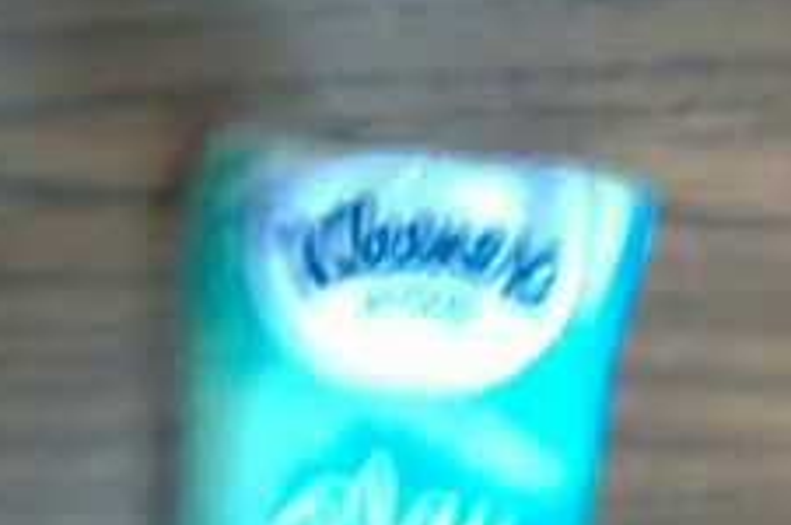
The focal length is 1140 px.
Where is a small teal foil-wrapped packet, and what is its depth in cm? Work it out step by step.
Pixel: (414, 278)
Endpoints: (182, 445), (597, 481)
Span in the image = sqrt((597 - 182)^2 + (481 - 445)^2) = 417 px
Actual span ≈ 4.8 cm
Distance from the camera = focal length * actual span / span in the image = 1140 * 4.8 / 417 = 13.1 cm
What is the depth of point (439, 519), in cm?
12.8
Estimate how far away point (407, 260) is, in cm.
12.2
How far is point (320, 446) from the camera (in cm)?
12.5
